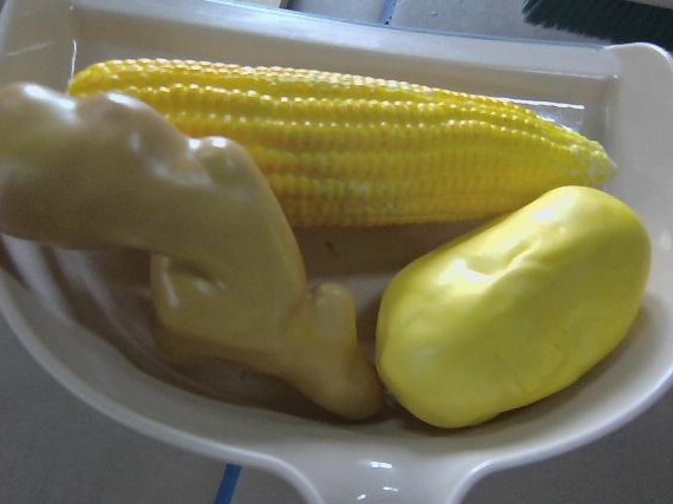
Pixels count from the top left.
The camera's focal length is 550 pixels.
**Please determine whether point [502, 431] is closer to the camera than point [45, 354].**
nope

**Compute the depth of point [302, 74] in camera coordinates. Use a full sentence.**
The distance between the lens and point [302, 74] is 163 mm.

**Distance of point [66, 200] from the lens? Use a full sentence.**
From where the picture was taken, point [66, 200] is about 118 mm away.

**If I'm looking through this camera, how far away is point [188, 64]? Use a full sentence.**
The estimated depth of point [188, 64] from the camera is 158 mm.

